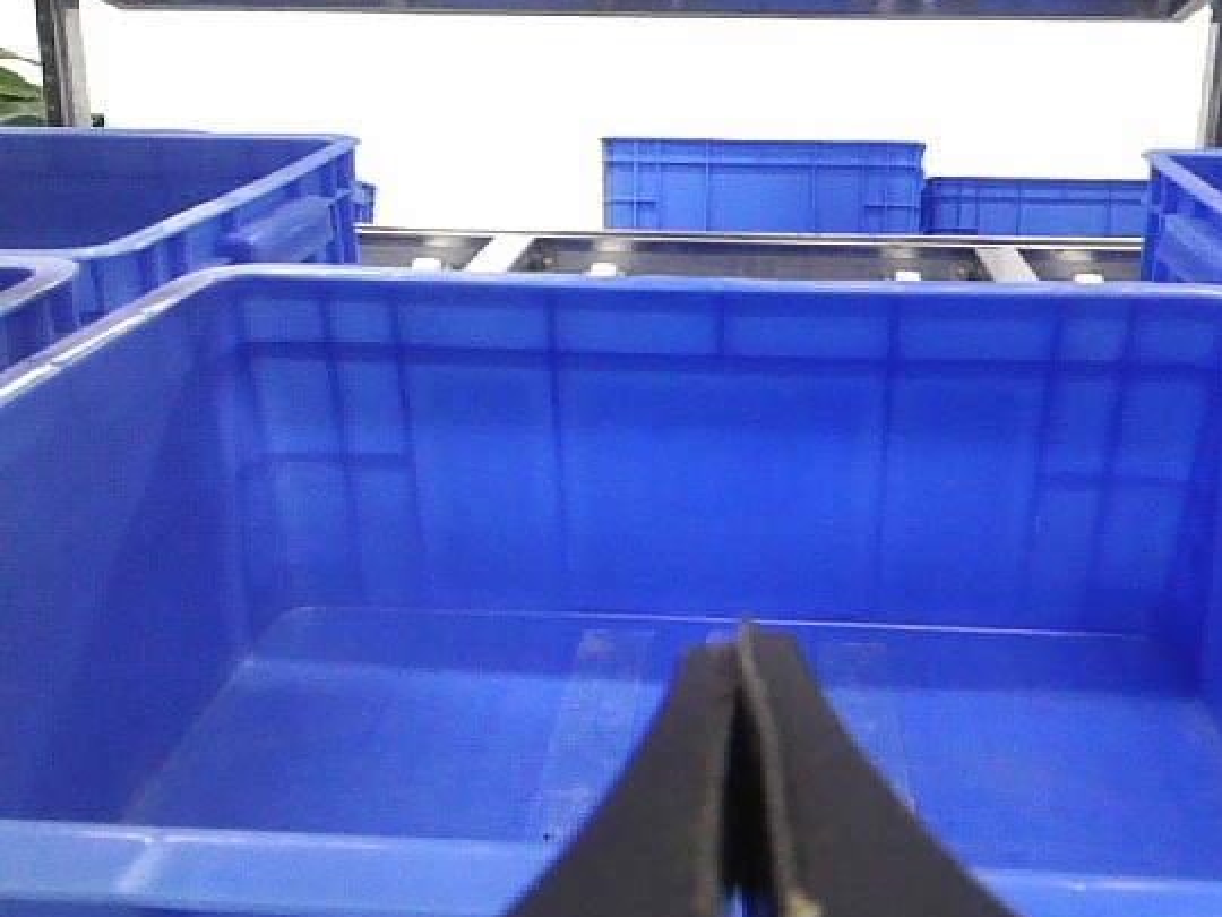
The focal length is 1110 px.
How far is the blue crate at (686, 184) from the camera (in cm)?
149.4
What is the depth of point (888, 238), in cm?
114.6
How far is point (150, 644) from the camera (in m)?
0.405
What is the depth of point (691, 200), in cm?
151.6
